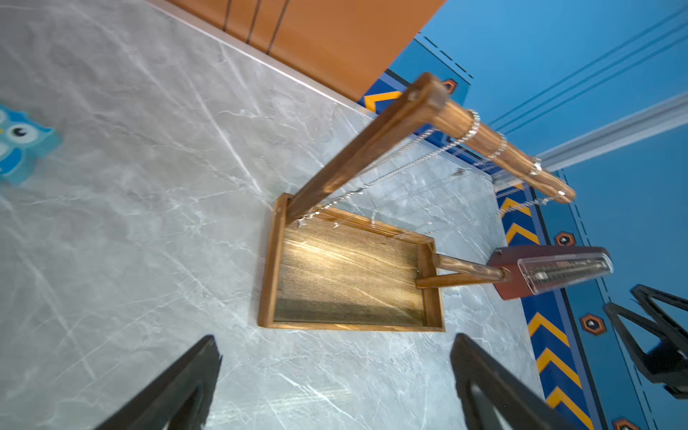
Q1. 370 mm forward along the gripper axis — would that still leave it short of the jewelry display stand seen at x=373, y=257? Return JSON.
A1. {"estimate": false}

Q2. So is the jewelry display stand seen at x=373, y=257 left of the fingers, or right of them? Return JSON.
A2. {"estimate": "right"}

